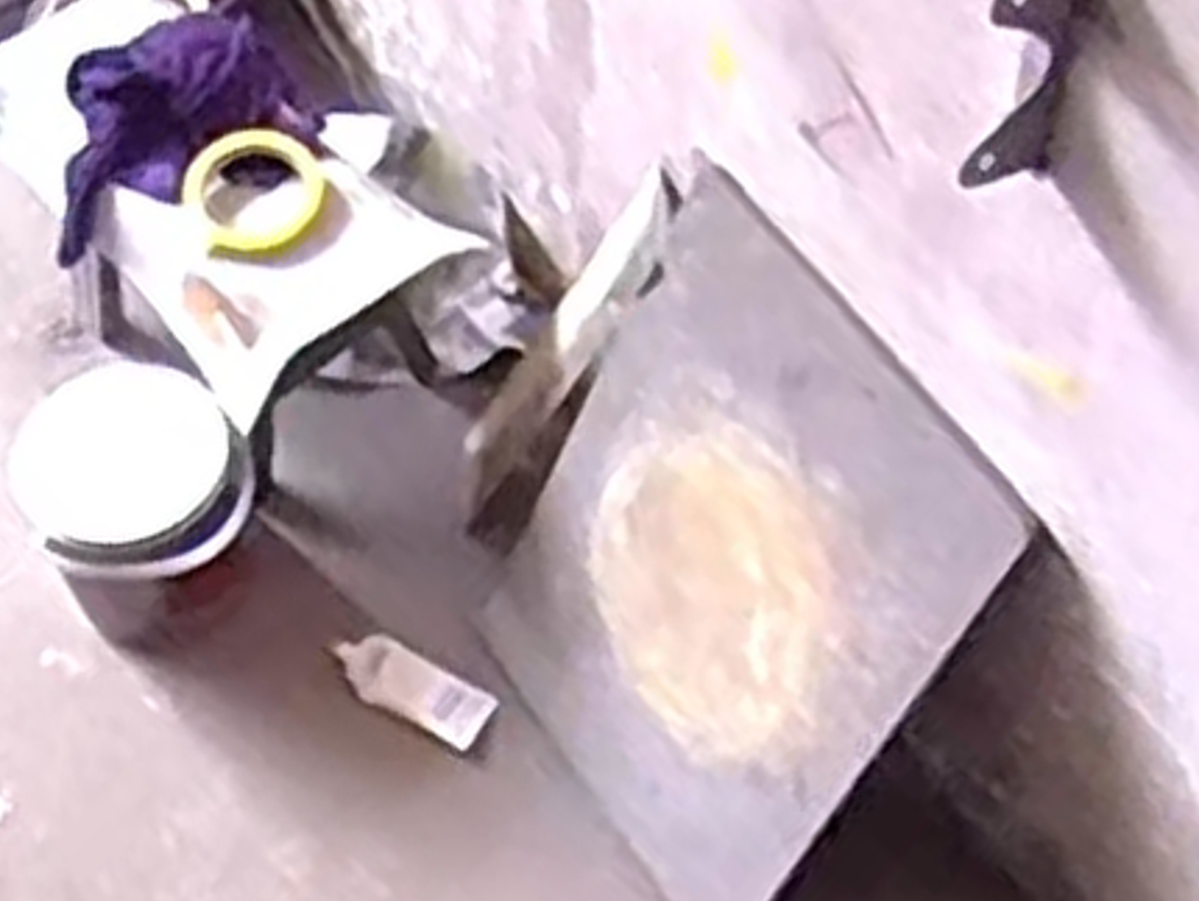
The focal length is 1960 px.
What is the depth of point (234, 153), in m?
1.41
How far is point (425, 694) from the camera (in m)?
1.44
